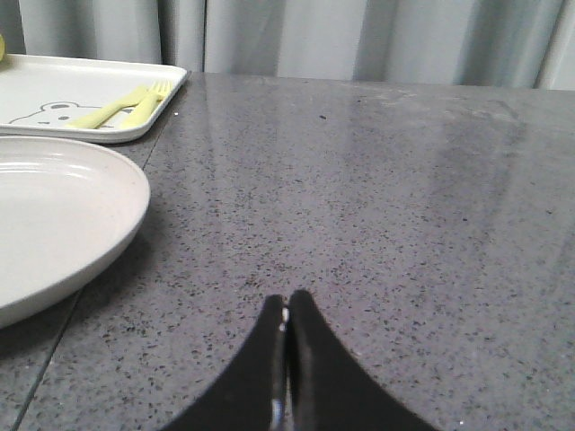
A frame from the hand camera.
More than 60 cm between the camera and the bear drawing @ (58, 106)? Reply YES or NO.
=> NO
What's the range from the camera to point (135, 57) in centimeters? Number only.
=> 65.1
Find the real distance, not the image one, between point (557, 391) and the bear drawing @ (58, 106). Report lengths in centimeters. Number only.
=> 48.3
